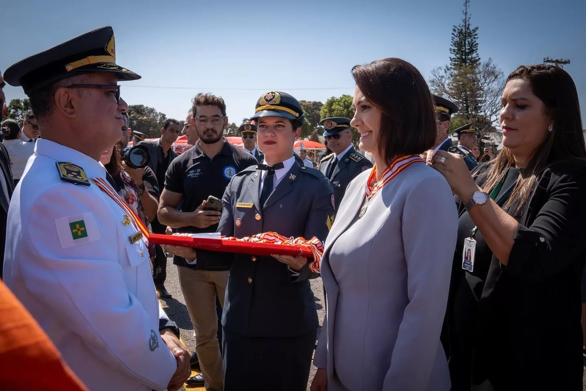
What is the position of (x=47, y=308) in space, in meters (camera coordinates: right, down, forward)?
(-0.92, 0.43, 1.46)

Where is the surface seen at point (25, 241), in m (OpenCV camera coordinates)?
(-0.94, 0.16, 1.37)

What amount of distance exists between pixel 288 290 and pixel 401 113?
1.42 m

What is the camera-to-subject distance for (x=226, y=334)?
274 cm

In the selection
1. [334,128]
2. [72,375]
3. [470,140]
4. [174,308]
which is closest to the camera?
[72,375]

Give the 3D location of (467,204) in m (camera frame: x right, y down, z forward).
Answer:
(0.90, 0.05, 2.01)

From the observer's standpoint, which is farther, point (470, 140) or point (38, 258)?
point (470, 140)

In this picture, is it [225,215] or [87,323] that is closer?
[87,323]

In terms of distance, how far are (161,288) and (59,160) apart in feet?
16.7

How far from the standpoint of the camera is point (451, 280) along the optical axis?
2446mm

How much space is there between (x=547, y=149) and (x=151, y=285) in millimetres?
2217

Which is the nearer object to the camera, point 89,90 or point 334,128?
point 89,90

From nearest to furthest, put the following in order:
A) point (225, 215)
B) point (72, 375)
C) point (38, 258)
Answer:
point (72, 375) < point (38, 258) < point (225, 215)

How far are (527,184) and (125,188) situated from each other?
9.61 feet

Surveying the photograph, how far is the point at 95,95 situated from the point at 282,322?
1.76m

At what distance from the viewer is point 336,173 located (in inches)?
293

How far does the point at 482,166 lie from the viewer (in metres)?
2.79

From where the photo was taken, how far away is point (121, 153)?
3.93 metres

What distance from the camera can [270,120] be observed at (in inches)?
119

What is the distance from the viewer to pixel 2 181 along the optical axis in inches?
92.3

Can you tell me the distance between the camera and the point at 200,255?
2.70 metres

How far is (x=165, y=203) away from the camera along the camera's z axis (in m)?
4.17

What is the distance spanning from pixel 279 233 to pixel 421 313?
1.30 meters
